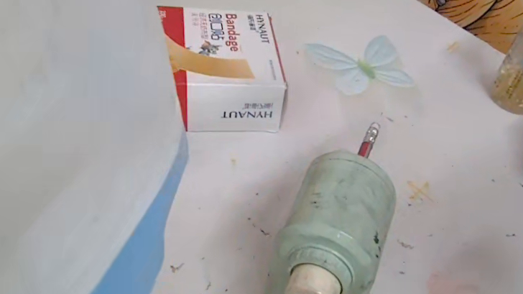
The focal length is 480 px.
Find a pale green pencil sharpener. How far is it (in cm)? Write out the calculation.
Pixel: (330, 241)
Edges: (276, 245), (379, 262)
Span in pixels = sqrt((379 - 276)**2 + (262 - 245)**2) = 104 px
Physical span ~ 5.3 cm
Distance from the camera = focal length * physical span / span in pixels = 480 * 5.3 / 104 = 24.5 cm
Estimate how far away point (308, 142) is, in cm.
40.5
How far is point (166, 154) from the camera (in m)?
0.183
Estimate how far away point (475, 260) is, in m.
0.355
